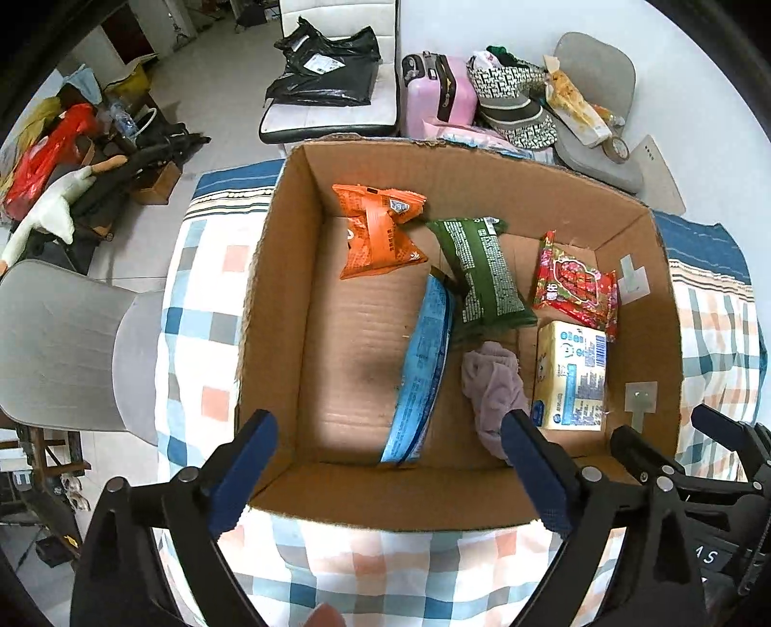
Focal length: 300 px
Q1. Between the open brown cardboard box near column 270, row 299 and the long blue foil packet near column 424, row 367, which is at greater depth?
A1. the long blue foil packet

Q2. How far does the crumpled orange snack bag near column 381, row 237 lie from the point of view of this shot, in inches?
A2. approx. 8.8 inches

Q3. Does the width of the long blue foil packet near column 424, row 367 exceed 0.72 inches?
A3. yes

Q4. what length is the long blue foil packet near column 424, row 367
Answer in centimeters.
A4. approx. 16.0 centimeters

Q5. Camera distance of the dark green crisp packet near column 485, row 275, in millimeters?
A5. approx. 232 millimeters

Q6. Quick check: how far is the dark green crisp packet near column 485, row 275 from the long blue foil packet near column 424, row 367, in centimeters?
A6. approx. 9.0 centimeters

